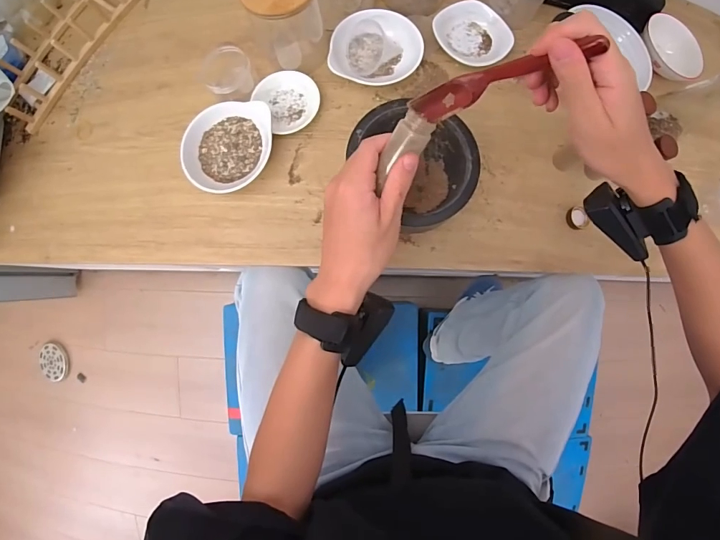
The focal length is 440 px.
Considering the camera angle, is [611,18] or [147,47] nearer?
[611,18]

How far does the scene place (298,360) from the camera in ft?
1.192

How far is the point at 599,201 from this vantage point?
1.005 feet

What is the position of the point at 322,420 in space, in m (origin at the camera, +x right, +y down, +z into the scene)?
(-0.033, 0.133, 0.374)

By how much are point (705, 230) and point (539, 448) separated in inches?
15.81

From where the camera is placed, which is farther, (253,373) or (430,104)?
(253,373)

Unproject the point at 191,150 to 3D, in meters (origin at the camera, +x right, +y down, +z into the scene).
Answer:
(-0.210, -0.149, 0.506)

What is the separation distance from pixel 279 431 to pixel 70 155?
0.510 metres

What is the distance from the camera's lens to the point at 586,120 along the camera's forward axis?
234 millimetres

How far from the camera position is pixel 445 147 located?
47.1cm

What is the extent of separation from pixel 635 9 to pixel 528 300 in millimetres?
496

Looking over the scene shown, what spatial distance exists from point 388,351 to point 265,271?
55.2 cm

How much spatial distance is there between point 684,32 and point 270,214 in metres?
0.691

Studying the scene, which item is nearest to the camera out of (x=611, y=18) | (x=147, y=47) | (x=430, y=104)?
(x=430, y=104)

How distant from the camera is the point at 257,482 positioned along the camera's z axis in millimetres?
345

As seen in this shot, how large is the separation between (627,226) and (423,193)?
237 mm

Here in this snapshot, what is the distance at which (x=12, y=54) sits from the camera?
0.508 meters

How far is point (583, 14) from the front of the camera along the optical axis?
21.1 cm

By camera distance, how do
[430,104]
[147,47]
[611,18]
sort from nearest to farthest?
[430,104] < [611,18] < [147,47]

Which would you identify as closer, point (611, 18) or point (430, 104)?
point (430, 104)

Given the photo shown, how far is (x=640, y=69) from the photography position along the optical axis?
1.570ft

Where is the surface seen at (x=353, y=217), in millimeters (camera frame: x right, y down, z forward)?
(-5, -42, 347)

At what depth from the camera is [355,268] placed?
35.4 centimetres
